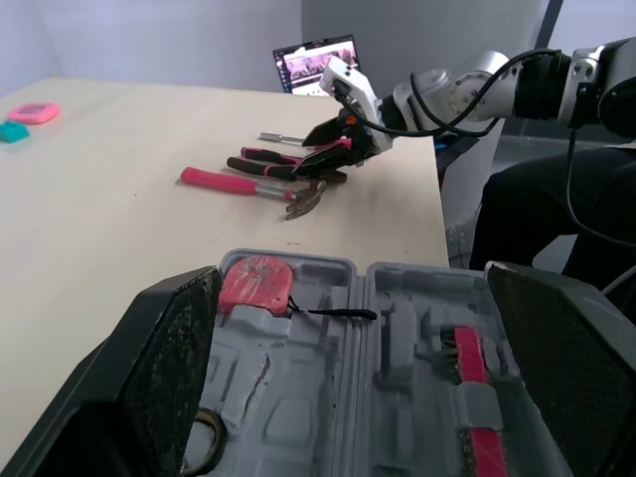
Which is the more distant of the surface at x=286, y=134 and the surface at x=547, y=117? surface at x=286, y=134
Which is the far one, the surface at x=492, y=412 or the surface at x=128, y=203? surface at x=128, y=203
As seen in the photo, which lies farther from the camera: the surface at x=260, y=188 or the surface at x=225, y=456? surface at x=260, y=188
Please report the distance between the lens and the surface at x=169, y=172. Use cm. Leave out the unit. 48
